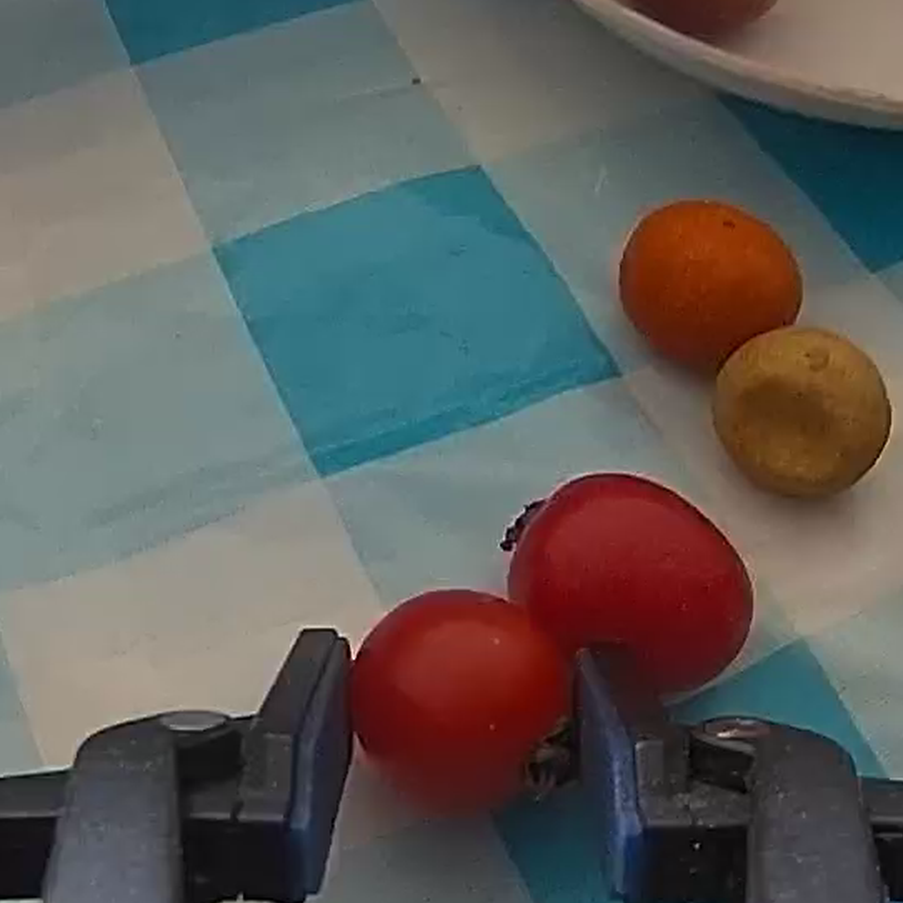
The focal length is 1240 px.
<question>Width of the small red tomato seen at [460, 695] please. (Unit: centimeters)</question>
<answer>2.5 cm</answer>
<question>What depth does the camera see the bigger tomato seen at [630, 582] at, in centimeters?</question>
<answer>16.5 cm</answer>
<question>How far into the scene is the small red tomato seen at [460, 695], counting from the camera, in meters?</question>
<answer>0.143 m</answer>
